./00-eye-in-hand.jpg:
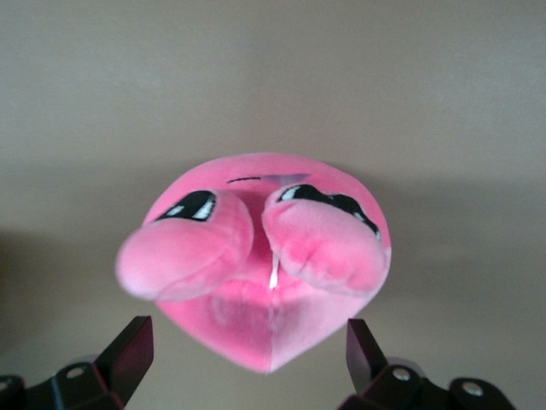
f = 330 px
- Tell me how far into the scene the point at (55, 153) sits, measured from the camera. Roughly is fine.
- 31 cm
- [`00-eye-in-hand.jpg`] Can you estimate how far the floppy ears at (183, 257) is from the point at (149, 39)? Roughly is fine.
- 24 cm
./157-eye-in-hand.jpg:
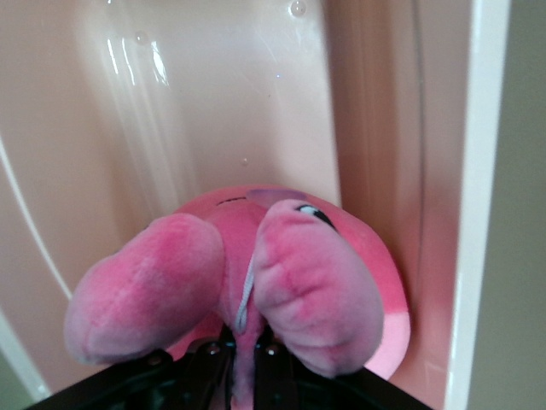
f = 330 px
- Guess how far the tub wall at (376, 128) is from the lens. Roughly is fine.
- 23 cm
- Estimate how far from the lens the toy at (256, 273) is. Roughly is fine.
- 11 cm
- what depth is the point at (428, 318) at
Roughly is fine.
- 18 cm
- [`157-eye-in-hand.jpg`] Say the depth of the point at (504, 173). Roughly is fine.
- 27 cm
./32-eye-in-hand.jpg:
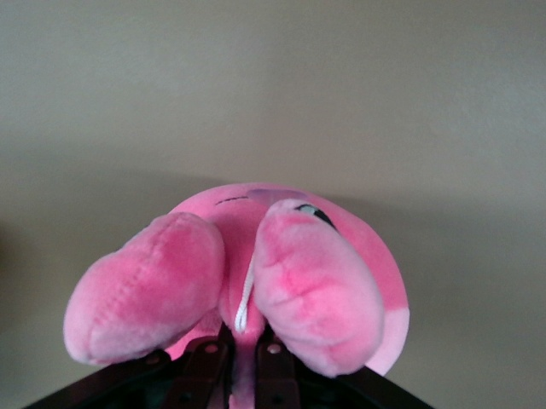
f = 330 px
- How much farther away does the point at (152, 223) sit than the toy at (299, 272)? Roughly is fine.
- 2 cm
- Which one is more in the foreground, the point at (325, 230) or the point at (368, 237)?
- the point at (325, 230)
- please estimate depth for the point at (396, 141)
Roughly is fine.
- 29 cm
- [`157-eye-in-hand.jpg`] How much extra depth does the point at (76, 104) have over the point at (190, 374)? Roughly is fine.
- 13 cm
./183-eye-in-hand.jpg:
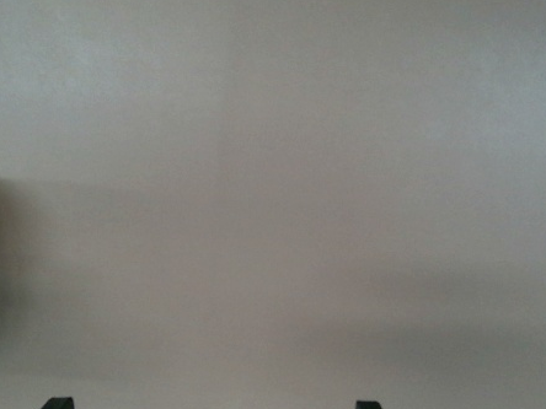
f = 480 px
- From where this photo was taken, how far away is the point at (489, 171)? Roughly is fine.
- 58 cm
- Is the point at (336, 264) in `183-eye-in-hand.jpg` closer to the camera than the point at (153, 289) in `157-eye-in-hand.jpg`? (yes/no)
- no
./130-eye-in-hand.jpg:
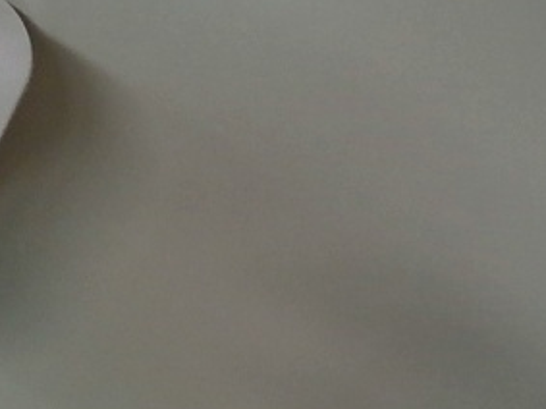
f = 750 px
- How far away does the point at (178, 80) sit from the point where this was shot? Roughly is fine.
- 55 cm
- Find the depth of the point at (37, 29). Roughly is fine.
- 55 cm
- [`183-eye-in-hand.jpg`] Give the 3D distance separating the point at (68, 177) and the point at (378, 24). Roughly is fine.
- 41 cm
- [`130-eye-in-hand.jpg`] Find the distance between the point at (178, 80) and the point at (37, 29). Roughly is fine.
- 11 cm
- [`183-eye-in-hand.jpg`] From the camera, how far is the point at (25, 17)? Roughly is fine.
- 55 cm
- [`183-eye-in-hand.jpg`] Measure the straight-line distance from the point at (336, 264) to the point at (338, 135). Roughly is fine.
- 16 cm
